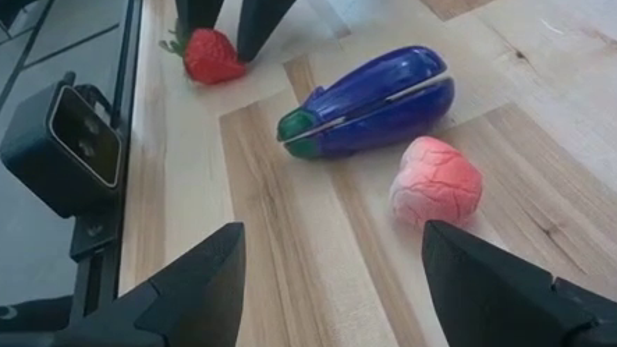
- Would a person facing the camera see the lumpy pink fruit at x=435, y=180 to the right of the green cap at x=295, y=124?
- No.
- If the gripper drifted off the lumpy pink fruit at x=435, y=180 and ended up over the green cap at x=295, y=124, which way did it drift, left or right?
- Left.
